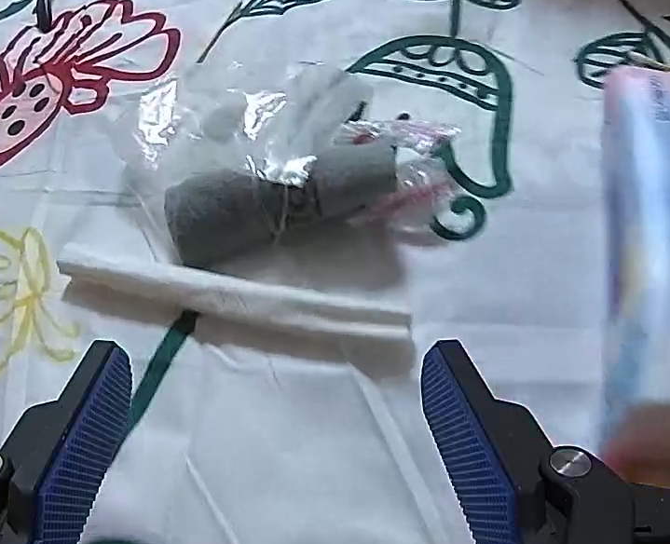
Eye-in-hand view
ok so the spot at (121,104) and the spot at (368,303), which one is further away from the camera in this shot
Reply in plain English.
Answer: Farther: the spot at (121,104)
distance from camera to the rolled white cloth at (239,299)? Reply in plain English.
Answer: That's 19.1 centimeters.
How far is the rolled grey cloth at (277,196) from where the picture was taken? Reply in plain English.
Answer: That's 19.2 centimeters.
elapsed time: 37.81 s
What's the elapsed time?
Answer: 37.81 s
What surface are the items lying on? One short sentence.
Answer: They're on a white cloth with colourful drawn or printed patterns.
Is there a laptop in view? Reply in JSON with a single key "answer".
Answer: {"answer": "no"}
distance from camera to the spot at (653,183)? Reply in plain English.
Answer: I'd say 14.3 centimeters.
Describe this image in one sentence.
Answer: Two open gripper jaws face a white rolled item and a grey roll with clear plastic wrapping on a patterned white cloth, with a blurry pastel object at the right edge.
